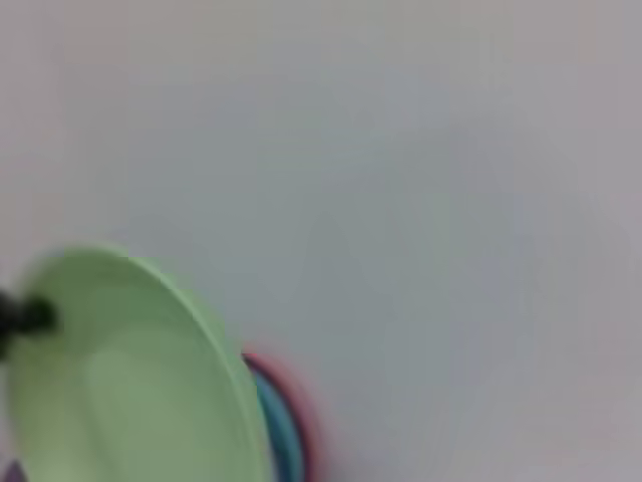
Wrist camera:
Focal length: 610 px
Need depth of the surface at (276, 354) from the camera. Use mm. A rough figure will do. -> Close to 626 mm.
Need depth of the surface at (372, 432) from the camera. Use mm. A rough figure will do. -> Close to 580 mm.
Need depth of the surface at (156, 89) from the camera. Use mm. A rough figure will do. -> Close to 658 mm.
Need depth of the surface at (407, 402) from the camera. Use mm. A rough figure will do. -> Close to 553 mm.
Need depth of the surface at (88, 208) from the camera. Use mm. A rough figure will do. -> Close to 750 mm.
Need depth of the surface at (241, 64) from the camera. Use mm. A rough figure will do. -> Close to 592 mm.
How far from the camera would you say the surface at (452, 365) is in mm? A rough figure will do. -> Close to 522 mm.
